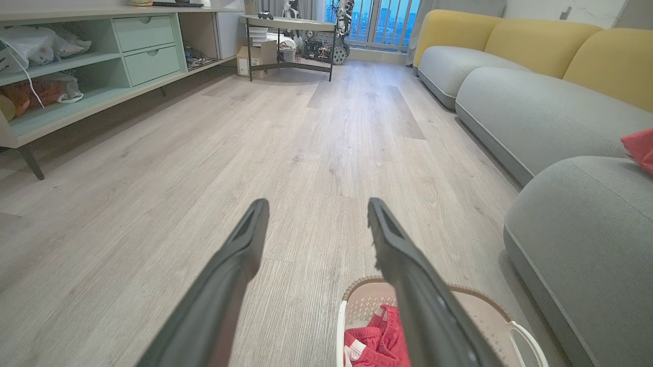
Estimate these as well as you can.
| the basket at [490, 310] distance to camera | 43 cm |
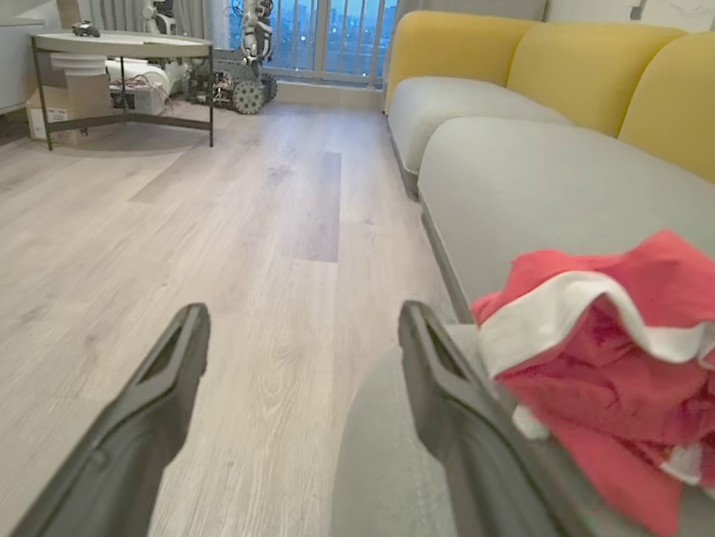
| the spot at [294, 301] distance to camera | 116 cm |
